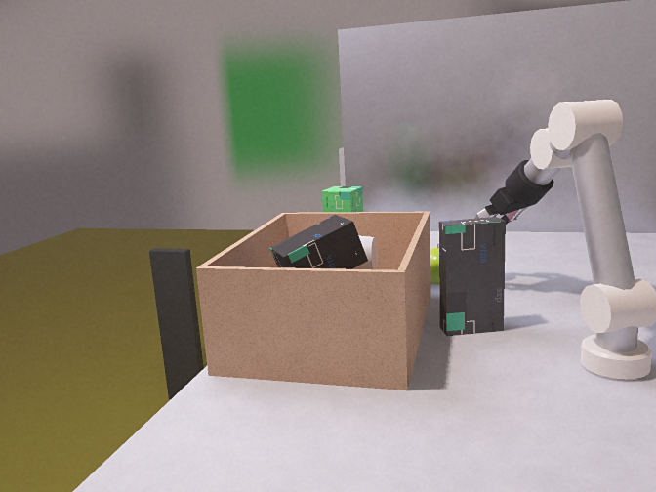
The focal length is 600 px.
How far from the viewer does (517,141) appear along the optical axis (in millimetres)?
1608

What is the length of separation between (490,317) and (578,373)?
18.0 cm

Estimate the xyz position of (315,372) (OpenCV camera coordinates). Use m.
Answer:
(-0.018, 0.181, 0.856)

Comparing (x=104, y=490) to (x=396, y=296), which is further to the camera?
(x=396, y=296)

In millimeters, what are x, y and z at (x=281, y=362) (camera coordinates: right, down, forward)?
(-67, 169, 865)

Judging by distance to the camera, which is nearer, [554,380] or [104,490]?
[104,490]

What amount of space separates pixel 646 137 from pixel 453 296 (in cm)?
87.1

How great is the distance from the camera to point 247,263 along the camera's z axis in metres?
1.025

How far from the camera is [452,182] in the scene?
1682mm

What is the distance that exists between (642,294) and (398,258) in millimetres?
467

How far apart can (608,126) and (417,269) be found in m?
0.336

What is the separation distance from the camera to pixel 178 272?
8.075 ft

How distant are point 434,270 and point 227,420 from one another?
0.601m

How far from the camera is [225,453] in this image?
2.301 ft

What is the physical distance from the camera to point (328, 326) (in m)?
0.832

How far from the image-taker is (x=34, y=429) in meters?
2.578

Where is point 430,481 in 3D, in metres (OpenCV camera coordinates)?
(0.108, 0.248, 0.635)

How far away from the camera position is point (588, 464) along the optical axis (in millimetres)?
654

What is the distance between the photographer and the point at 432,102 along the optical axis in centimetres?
164.2

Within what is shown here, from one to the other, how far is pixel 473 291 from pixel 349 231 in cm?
24.8
